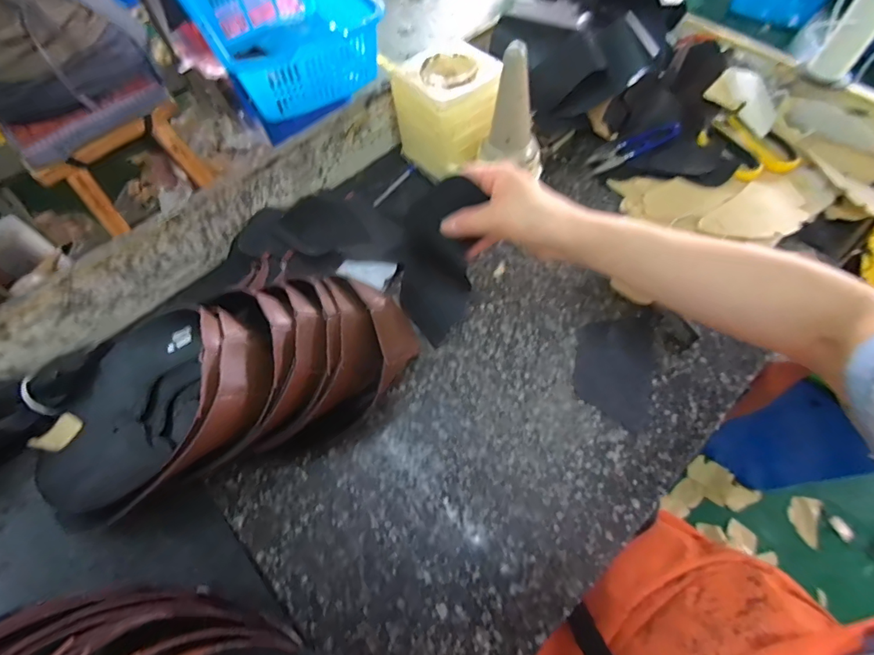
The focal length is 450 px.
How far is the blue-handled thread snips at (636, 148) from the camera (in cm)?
56.5
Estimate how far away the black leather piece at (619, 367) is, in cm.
44.8
